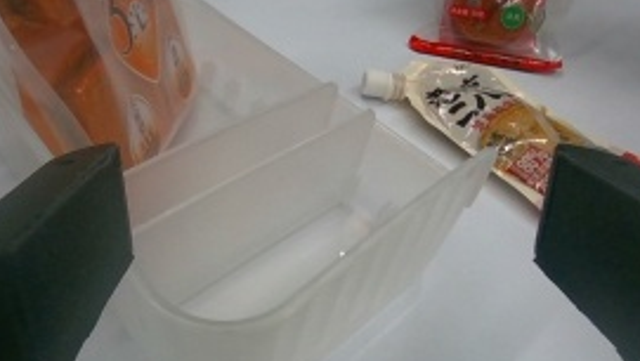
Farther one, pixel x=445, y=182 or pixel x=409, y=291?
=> That would be pixel x=409, y=291.
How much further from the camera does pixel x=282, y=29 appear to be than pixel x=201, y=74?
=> Around 77 mm, I think.
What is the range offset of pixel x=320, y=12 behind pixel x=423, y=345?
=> Estimated 204 mm.
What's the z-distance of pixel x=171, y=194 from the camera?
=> Its depth is about 205 mm.
